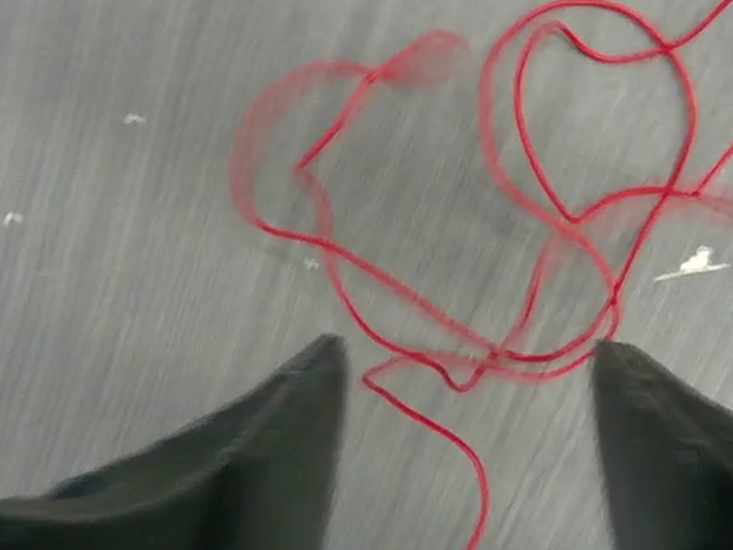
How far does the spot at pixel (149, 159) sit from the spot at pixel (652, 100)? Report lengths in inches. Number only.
6.5
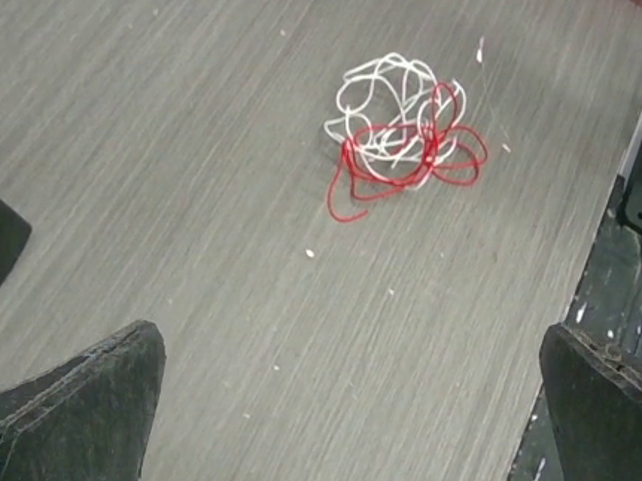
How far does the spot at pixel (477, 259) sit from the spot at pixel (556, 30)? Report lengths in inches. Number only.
9.4
